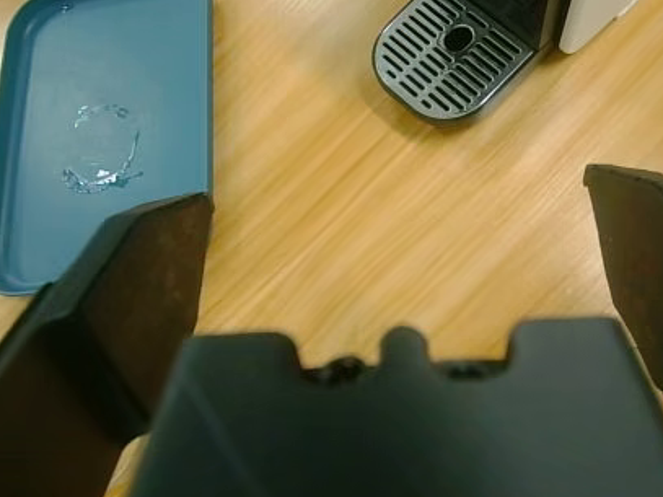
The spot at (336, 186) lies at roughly 318mm from the camera.
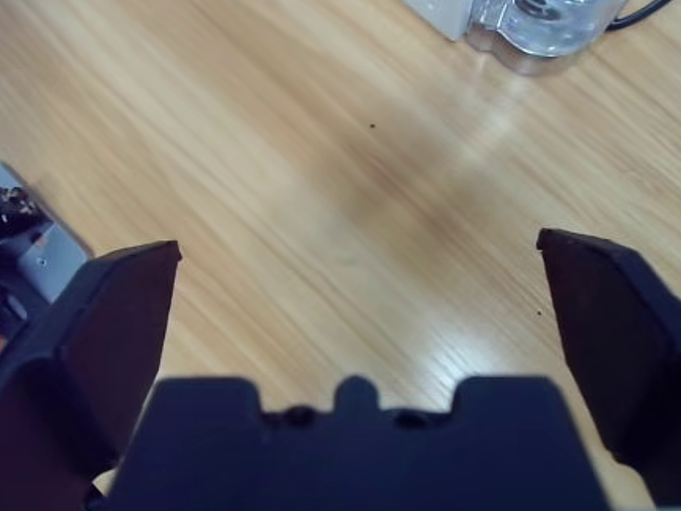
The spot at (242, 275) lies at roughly 313mm from the camera.
